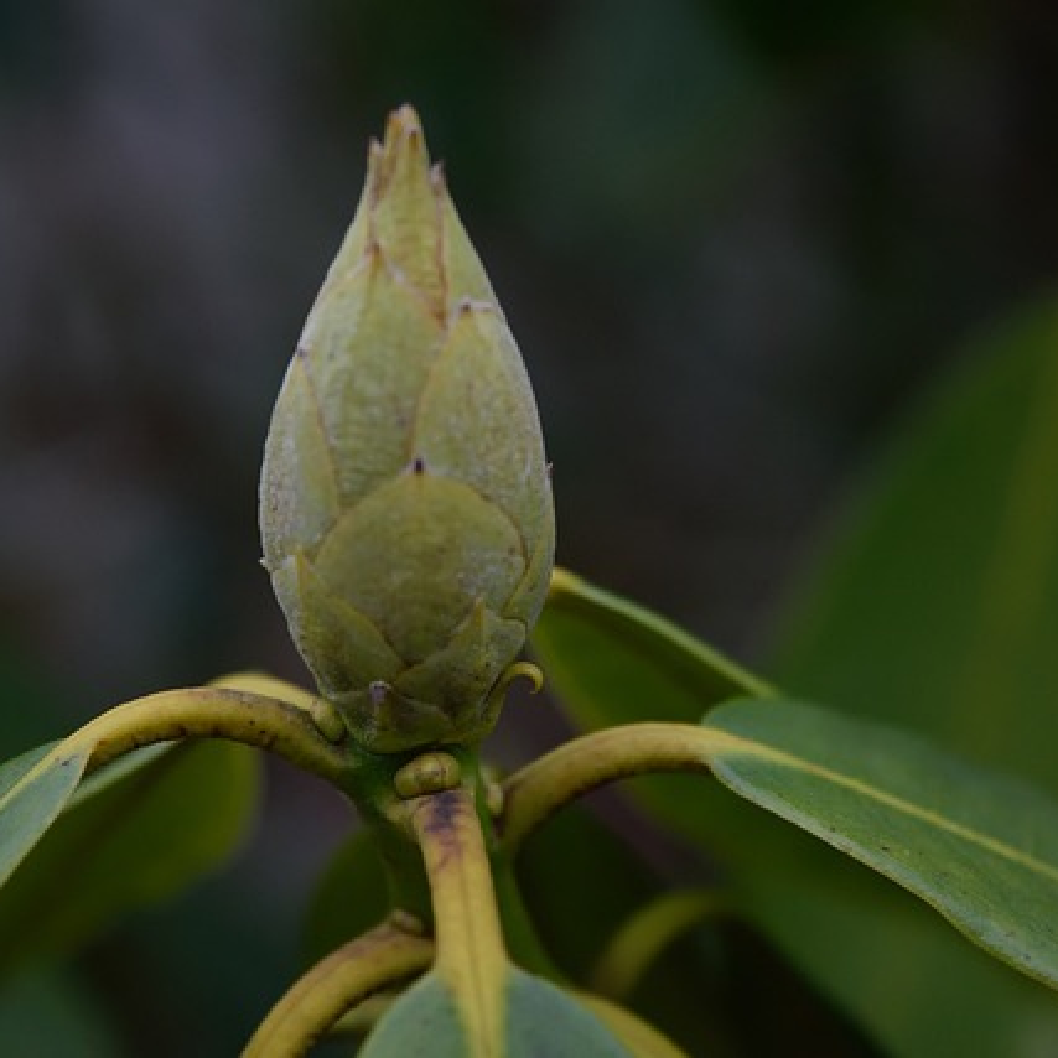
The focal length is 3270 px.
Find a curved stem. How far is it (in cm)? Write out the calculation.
Location: (211, 724)
Endpoints: (68, 737), (345, 751)
Size in pixels = √((345 - 68)² + (751 - 737)²) = 277 px
Physical size ≈ 1.5 cm
Distance from the camera = focal length × physical size / size in pixels = 3270 × 1.5 / 277 = 17.7 cm
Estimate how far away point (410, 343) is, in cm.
16.7
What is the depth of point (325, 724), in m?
0.179
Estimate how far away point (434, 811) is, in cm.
17.4
